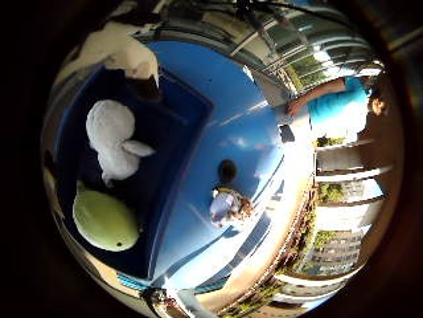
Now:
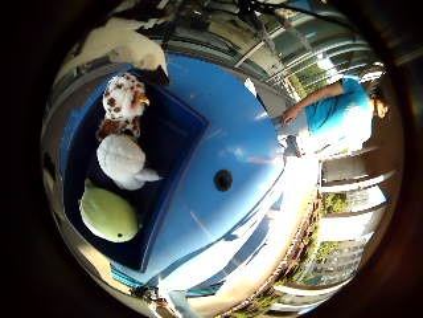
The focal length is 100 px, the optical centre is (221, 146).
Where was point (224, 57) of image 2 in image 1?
[219, 46]
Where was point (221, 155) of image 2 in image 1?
[224, 145]
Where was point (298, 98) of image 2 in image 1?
[294, 89]
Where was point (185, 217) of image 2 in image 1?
[190, 212]
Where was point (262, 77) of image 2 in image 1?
[258, 66]
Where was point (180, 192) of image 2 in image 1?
[183, 186]
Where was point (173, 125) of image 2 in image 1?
[173, 113]
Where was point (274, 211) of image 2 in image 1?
[274, 201]
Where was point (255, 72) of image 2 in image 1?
[252, 61]
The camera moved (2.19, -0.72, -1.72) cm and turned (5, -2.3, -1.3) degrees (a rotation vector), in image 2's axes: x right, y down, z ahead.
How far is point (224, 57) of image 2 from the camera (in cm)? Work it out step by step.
Same point in image 1: (219, 46)
Lens distortion: too large to triangulate
Depth ≈ 132.3 cm
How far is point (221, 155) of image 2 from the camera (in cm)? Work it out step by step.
Same point in image 1: (224, 145)
Lens distortion: small
With the camera's turn undone = (224, 145) rotated by (-5, 2.3, 1.3) degrees = (228, 154)
Parallax in x = 228 - 221 = 7 px, too small to triangulate
Depth ≈ 34.0 cm
